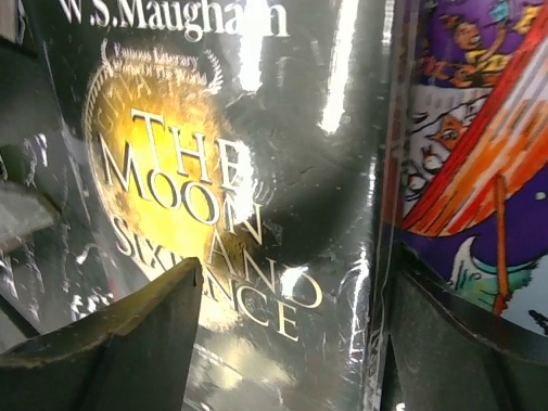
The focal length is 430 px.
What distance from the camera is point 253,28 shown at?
101mm

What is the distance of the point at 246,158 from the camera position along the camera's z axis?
12.0cm

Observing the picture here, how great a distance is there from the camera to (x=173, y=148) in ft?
0.464

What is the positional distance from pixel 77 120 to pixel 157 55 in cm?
6.8

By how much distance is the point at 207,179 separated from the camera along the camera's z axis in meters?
0.136

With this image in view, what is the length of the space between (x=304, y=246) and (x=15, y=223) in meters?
0.095

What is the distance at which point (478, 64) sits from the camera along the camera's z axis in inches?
3.75

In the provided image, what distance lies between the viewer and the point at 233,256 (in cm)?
14.5

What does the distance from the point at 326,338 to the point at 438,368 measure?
2.00 inches

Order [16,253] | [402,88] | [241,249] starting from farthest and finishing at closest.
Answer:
[16,253] → [241,249] → [402,88]

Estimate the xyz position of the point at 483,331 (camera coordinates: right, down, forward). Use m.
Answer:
(0.042, 0.025, 0.081)

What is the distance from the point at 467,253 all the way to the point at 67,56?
15.0cm

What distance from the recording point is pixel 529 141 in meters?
0.094

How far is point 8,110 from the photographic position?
20.2 centimetres

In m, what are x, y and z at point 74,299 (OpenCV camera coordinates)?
(-0.146, 0.069, 0.317)

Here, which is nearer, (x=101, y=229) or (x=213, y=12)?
(x=213, y=12)

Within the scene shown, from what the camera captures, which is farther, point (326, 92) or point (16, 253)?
point (16, 253)
